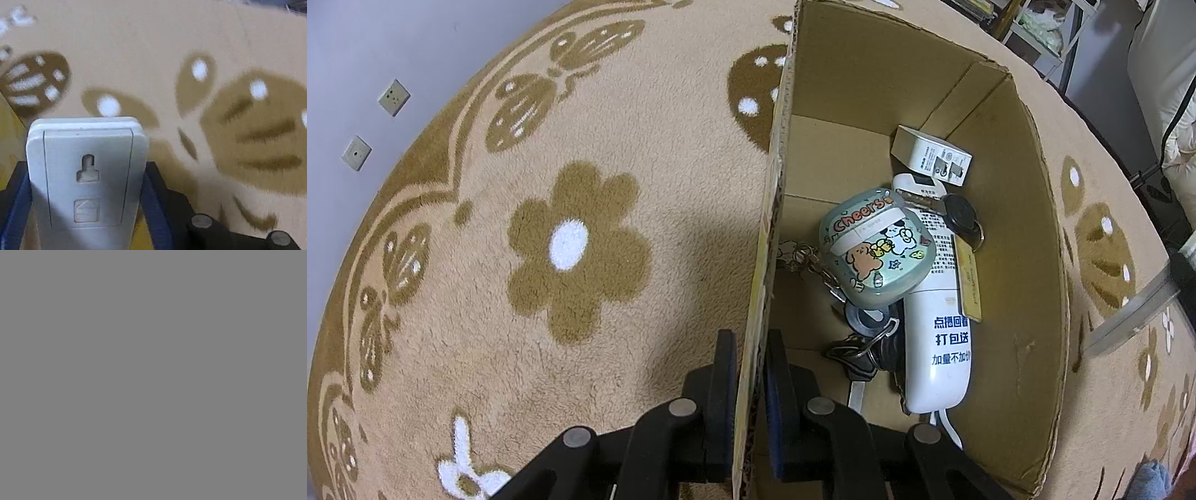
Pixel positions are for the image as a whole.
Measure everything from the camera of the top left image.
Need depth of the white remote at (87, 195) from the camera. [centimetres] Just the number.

10.7

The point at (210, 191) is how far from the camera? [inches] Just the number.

10.1

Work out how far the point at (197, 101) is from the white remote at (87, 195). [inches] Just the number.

8.8

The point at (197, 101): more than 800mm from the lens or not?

No

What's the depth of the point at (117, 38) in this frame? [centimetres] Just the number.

37.7

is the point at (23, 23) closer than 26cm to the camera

No

